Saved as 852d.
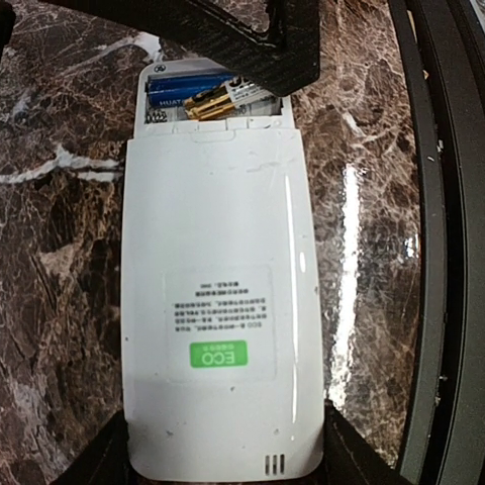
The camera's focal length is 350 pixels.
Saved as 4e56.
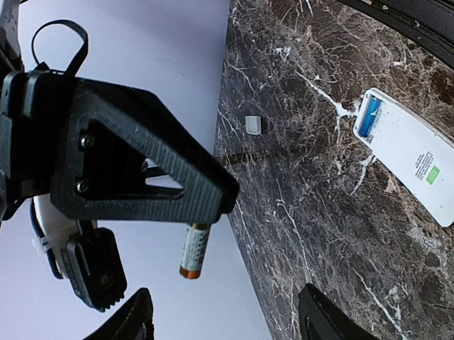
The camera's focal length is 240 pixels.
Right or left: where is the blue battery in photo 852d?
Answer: Left
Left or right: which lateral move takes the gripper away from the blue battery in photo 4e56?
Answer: Left
